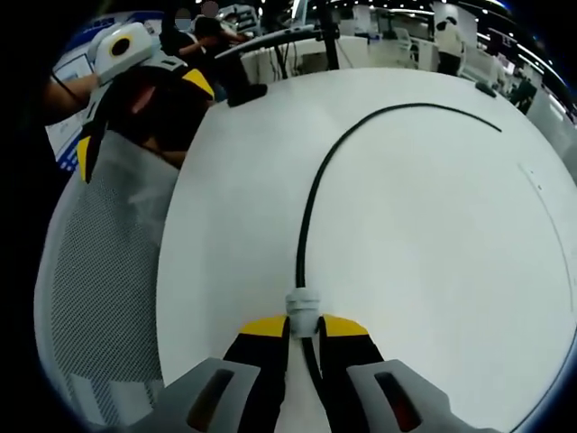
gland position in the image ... <302, 306>
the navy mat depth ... no navy mat in view
